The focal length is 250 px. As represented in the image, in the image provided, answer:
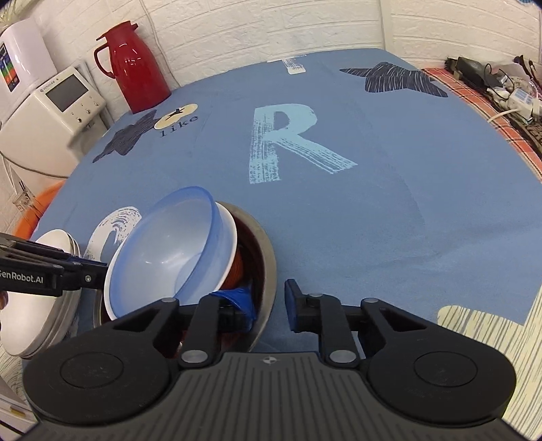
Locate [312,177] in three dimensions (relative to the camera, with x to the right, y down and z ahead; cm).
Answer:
(4.2, -4.4, 25.4)

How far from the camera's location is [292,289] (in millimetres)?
115

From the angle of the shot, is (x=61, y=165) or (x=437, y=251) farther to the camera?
(x=61, y=165)

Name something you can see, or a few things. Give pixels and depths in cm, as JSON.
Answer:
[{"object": "blue bowl", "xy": [165, 244], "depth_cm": 16.5}]

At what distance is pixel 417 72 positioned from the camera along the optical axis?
402mm

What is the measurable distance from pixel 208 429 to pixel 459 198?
10.04 inches

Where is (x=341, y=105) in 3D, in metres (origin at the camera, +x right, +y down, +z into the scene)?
(0.108, -0.177, 0.349)

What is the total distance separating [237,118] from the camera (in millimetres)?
394

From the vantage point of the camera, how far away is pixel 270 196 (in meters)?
0.251

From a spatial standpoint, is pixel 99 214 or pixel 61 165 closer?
pixel 99 214

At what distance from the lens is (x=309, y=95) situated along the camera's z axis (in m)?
0.397

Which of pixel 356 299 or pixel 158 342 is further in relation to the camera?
pixel 356 299

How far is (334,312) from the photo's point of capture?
81 mm

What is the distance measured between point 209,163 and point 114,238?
158mm

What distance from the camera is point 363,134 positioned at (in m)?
0.287

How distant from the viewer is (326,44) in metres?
0.609

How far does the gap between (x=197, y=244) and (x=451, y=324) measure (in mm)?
182

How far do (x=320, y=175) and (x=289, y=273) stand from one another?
113mm
